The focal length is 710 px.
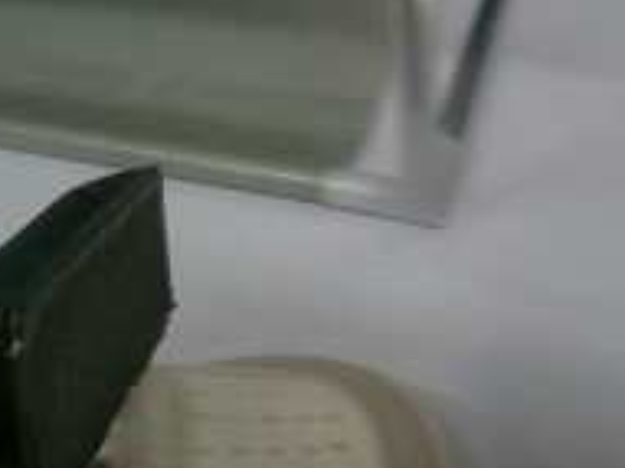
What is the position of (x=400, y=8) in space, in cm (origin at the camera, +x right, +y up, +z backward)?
(2.0, 5.0, -15.4)

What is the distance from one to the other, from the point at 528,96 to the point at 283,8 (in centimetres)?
10.5

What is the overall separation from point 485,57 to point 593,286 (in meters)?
0.092

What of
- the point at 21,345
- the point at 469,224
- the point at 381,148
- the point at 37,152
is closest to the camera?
the point at 21,345

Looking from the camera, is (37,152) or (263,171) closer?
(263,171)

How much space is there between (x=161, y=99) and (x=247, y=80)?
0.100ft

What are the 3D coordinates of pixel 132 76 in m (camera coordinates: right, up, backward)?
(-0.065, 0.058, -0.263)

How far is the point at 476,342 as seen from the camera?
0.180m

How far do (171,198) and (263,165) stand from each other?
0.102 feet

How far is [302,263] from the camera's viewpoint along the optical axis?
203mm

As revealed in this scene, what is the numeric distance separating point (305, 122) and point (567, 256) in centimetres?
9.4

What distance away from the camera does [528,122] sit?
22.1 centimetres

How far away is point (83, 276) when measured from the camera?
3.02 inches

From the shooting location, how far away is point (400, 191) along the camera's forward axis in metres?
0.200

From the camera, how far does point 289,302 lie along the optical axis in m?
0.196

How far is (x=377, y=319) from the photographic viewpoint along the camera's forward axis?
18.8 centimetres

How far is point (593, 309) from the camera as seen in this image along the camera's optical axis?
0.588 feet

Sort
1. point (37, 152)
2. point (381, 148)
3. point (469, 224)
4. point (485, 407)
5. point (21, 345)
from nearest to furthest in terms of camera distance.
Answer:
point (21, 345) → point (485, 407) → point (469, 224) → point (381, 148) → point (37, 152)

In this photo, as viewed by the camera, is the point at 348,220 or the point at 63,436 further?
the point at 348,220

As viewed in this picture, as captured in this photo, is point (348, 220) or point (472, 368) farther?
point (348, 220)

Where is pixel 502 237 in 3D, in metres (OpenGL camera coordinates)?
(0.054, -0.001, -0.197)

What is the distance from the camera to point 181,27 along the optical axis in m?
0.278

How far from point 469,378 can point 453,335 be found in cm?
1.2
